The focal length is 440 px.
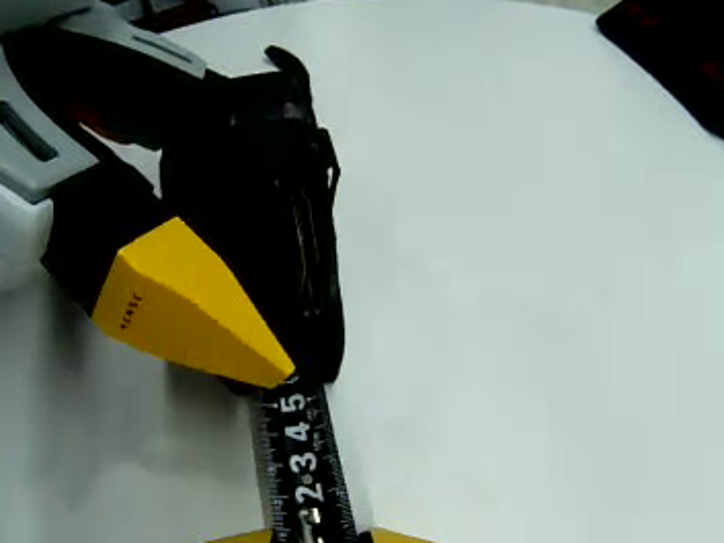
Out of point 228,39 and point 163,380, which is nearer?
point 163,380

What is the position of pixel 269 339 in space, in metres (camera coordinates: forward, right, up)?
(0.109, -0.024, -0.017)

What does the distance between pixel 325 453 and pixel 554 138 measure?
8.25 inches

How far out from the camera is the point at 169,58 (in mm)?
149

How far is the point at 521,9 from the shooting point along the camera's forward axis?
14.85 inches

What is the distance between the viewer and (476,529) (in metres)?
0.12

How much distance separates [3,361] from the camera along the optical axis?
0.14 metres

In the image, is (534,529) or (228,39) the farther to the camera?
(228,39)

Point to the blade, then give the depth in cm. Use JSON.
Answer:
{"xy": [298, 466], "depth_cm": 11.0}

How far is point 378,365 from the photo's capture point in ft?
0.49

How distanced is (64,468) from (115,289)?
0.286ft

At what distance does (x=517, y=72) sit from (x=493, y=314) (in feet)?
0.66

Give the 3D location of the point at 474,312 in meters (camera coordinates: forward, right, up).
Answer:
(0.161, 0.043, -0.015)

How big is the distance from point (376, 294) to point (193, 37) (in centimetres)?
35.5

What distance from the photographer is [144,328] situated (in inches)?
3.91

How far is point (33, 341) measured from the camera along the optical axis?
152 mm

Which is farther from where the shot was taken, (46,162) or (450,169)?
(450,169)

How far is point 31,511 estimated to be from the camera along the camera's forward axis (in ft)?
0.36
